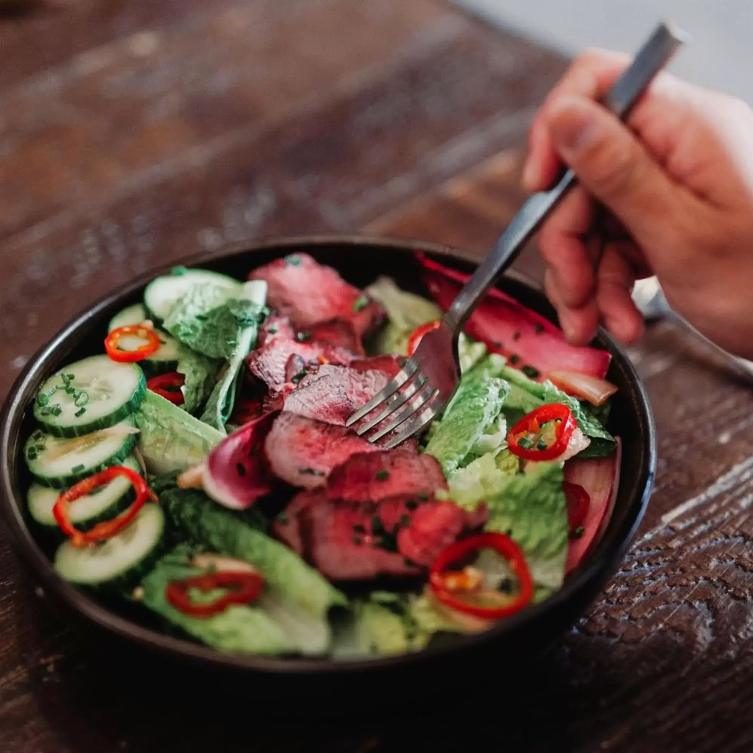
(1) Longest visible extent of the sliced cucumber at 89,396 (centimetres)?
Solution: Approximately 4.1 centimetres.
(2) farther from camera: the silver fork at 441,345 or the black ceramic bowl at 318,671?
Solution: The farther one is the silver fork.
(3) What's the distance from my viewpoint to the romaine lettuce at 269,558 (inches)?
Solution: That's 18.7 inches.
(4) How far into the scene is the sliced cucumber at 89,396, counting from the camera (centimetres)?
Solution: I'd estimate 53.0 centimetres.
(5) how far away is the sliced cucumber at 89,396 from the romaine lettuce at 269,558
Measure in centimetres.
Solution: ~10.1 centimetres
